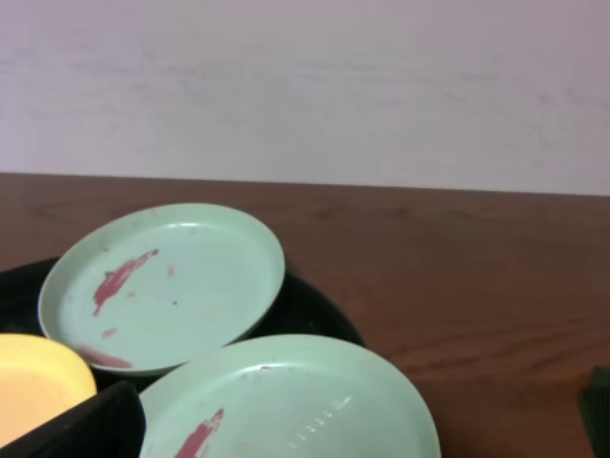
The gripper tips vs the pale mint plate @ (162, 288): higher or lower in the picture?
lower
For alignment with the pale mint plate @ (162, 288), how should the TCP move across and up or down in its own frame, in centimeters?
left 15.4 and down 11.0
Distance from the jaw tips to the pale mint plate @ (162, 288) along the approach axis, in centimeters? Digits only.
24.3
